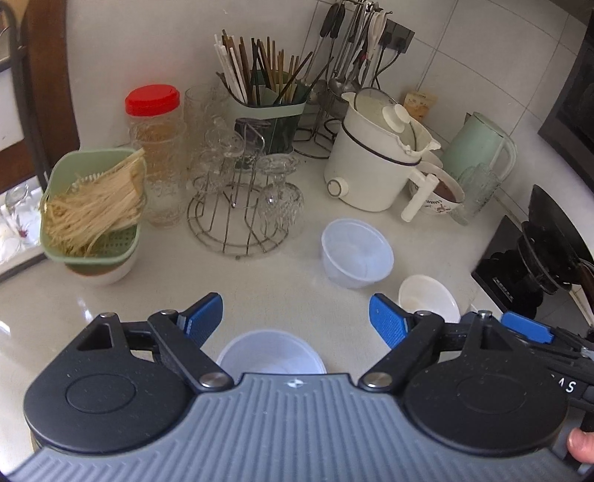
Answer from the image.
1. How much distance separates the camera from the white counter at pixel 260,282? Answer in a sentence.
The camera is 38.6 cm from the white counter at pixel 260,282.
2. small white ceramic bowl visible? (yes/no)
yes
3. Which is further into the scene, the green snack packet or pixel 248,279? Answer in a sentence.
I don't see a green snack packet.
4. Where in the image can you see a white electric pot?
375,159
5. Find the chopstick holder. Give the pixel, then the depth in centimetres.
267,100, 46.8 cm
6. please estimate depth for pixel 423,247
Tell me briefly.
Maybe 53.1 cm.
